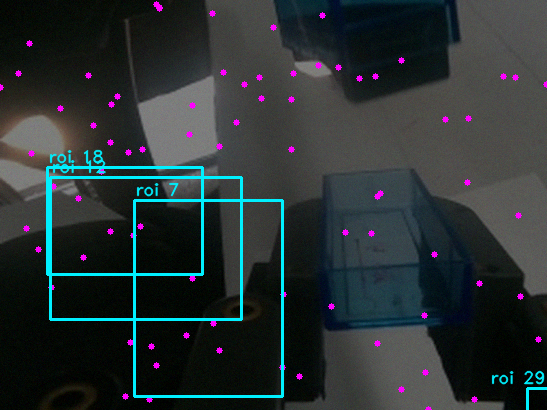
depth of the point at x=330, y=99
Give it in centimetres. 30.0 centimeters
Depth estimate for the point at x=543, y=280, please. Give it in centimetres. 18.0 centimeters
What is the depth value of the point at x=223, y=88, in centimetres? 34.4 centimeters
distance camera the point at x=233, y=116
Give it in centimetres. 31.8 centimeters
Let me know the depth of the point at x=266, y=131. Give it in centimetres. 29.8 centimeters
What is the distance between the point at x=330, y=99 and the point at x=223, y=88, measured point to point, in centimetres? 8.6 centimeters
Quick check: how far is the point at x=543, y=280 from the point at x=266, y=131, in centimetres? 18.3 centimeters
